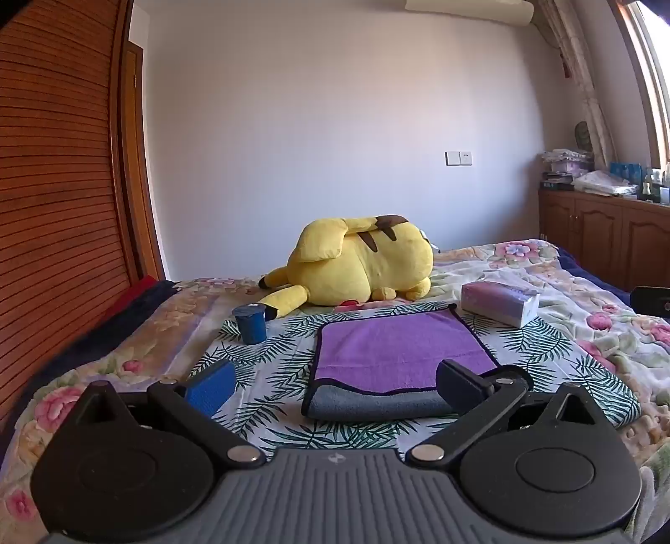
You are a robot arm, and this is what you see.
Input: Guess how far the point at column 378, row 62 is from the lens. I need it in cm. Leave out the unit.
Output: 143.2
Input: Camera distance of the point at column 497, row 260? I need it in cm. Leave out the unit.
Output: 96.7
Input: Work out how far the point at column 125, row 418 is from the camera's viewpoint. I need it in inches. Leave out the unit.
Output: 2.4
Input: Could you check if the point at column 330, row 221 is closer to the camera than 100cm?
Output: yes
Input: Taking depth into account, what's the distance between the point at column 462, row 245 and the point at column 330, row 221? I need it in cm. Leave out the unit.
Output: 126.2
